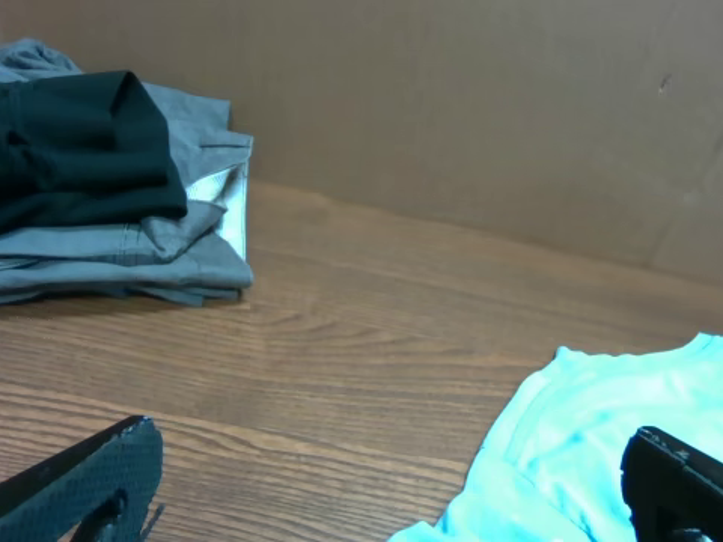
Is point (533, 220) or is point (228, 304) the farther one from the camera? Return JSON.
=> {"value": "point (533, 220)"}
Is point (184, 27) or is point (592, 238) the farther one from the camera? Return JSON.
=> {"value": "point (592, 238)"}
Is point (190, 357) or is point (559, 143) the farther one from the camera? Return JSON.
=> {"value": "point (559, 143)"}
